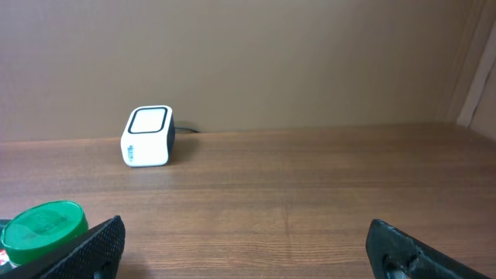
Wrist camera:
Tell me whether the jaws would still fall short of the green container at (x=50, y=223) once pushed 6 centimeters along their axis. yes
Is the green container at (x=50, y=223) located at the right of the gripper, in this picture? no
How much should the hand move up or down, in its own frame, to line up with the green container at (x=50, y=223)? down by 10.9 centimeters
